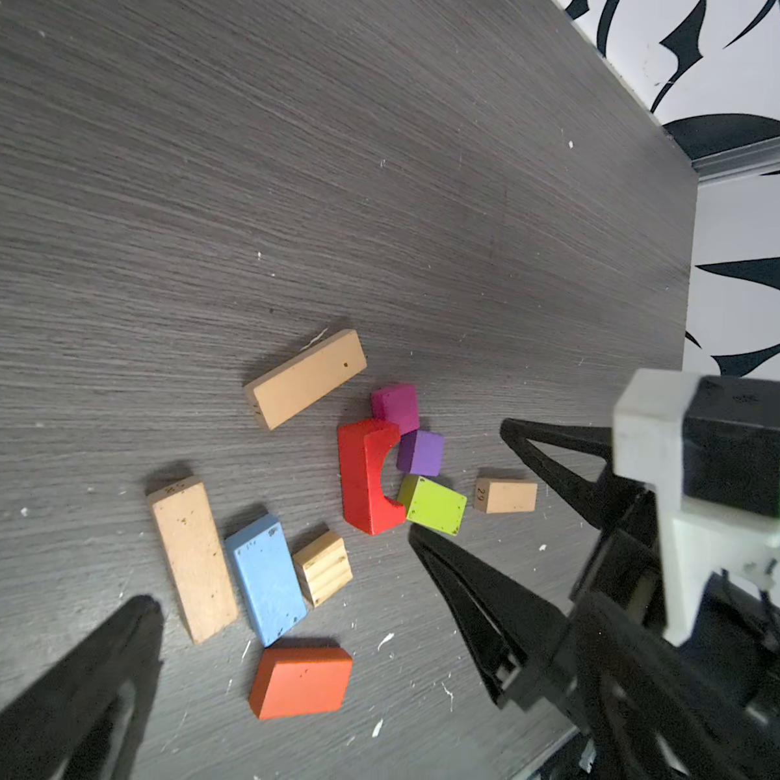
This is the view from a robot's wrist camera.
[request] If this image loads line by line from the top down, which of the tan cube at 323,570 or the magenta cube at 392,399 appears on screen first?
[reply] the magenta cube
[request] Cropping slivers off the image's lower edge, which object is lost sooner, the magenta cube at 392,399 or the rectangular orange wooden block at 301,678?
[reply] the rectangular orange wooden block
